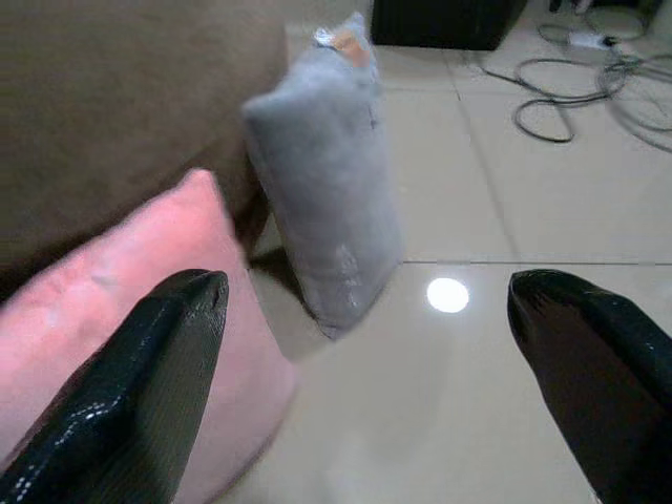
- Checking: how far is the grey fabric pillow at pixel column 320, row 179 from my camera right now? Use a full sentence.
- The grey fabric pillow at pixel column 320, row 179 appears at a camera distance of 498 mm.
- Checking: how far is the small orange-and-white tag at pixel column 338, row 39 from my camera right now? Use a full sentence.
- The small orange-and-white tag at pixel column 338, row 39 appears at a camera distance of 522 mm.
- Checking: how far is the spot at pixel column 381, row 218 from my camera right now? Use a full sentence.
- The spot at pixel column 381, row 218 appears at a camera distance of 621 mm.
- Checking: how far is the spot at pixel column 450, row 274 from my camera right now? Use a full sentence.
- The spot at pixel column 450, row 274 appears at a camera distance of 755 mm.
- Checking: how far is the spot at pixel column 150, row 108 from my camera right now? Use a full sentence.
- The spot at pixel column 150, row 108 appears at a camera distance of 399 mm.
- Checking: how far is the spot at pixel column 467, row 237 from my camera right now? Use a full sentence.
- The spot at pixel column 467, row 237 appears at a camera distance of 808 mm.
